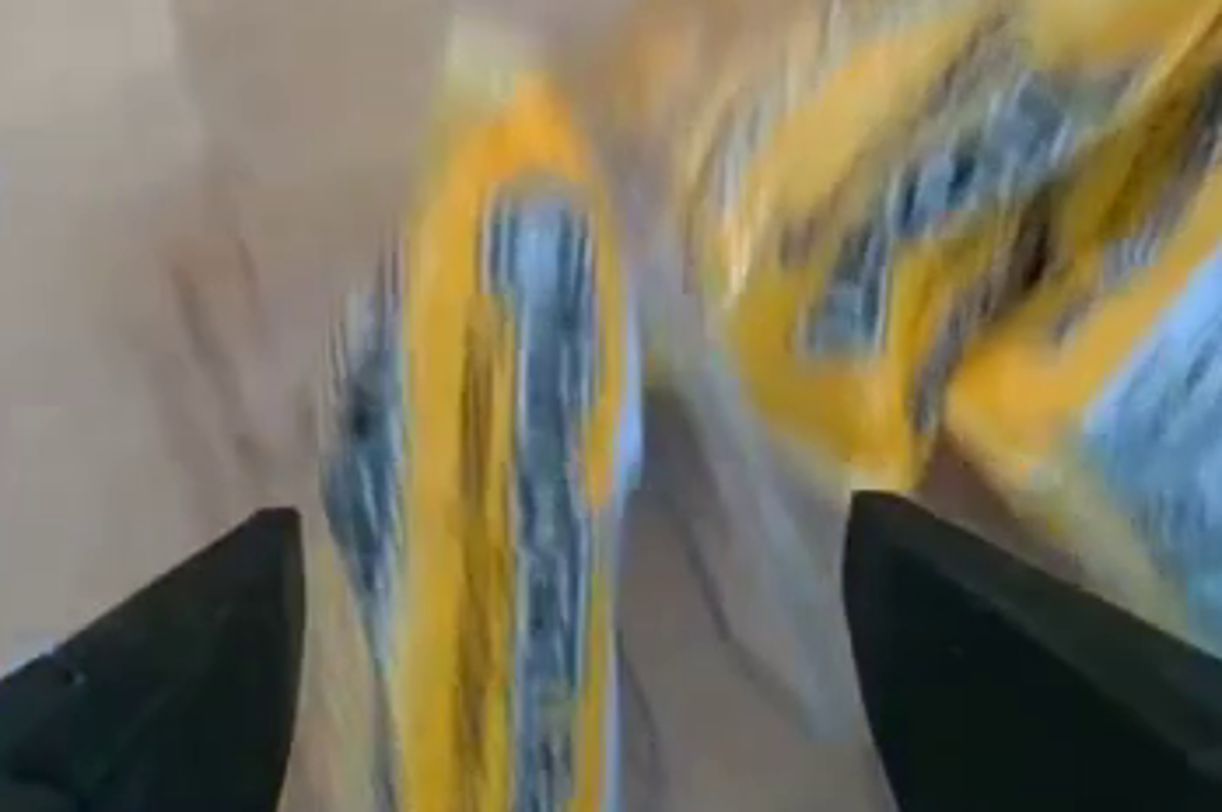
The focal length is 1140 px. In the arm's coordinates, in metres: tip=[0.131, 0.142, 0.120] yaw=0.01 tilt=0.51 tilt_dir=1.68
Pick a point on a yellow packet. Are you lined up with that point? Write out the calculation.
Yellow packet: pixel (488, 575)
Going straight down, the gripper lands at: (551, 551)
Offset right in the picture ≈ -0.009 m
Offset up in the picture ≈ -0.003 m
Picture right, in the arm's axes = (cos(yaw), sin(yaw)) = (cos(0.01), sin(0.01)) = (1.000, 0.010)
Picture up, in the arm's axes = (-sin(yaw), cos(yaw)) = (-0.010, 1.000)
Move = offset right * picture right + offset up * picture up = -0.009 * (1.000, 0.010) + (-0.003) * (-0.010, 1.000) = (-0.009, -0.003) m
Target = tip + move = (0.131, 0.142) + (-0.009, -0.003) = (0.122, 0.139) m
Length of the move = sqrt((-0.009)^2 + (-0.003)^2) = 0.009 m
Lined up (within 0.02 m)? 0.009 < 0.02, so yes
